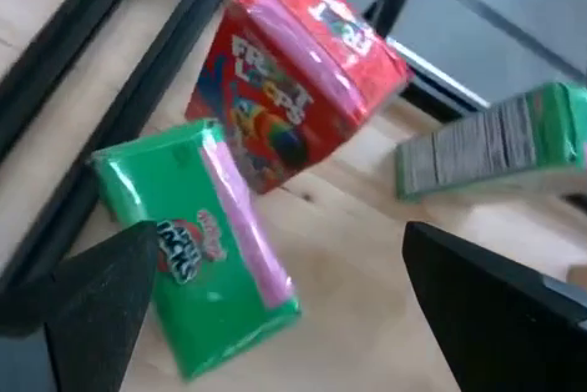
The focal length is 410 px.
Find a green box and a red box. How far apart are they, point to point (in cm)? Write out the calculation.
Green box: pixel (203, 242), depth ~ 12.3 cm
Red box: pixel (291, 73), depth ~ 16.0 cm
Offset in the image plane ~ 6.8 cm
Depth offset = 16.0 - 12.3 = 3.7 cm
Distance = sqrt(offset in the image plane**2 + depth offset**2) = sqrt(6.8**2 + 3.7**2) = 7.7 cm
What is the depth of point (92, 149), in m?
0.224
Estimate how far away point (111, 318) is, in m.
0.078
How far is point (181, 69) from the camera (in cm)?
26.9
